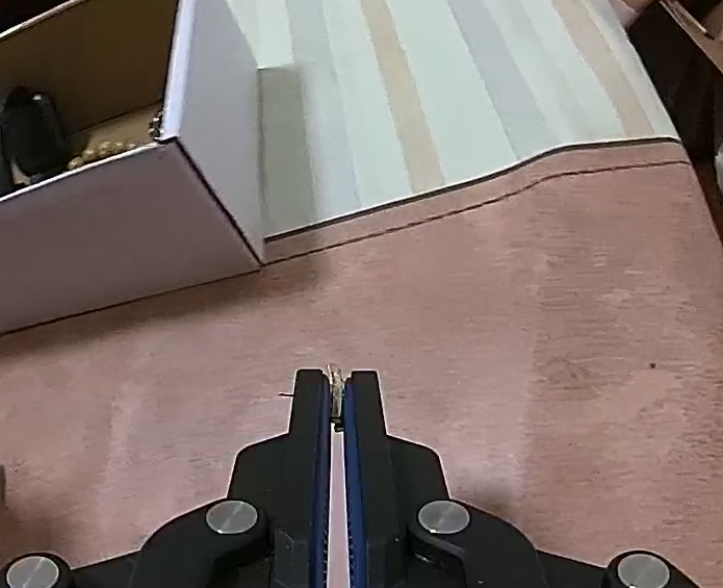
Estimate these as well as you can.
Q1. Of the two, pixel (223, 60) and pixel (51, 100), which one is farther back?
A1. pixel (51, 100)

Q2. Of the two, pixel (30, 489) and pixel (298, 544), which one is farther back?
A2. pixel (30, 489)

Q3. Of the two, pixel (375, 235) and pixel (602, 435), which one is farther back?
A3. pixel (375, 235)

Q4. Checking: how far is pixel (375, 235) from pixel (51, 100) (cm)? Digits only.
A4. 18.1

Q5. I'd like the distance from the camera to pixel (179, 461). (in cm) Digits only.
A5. 20.1

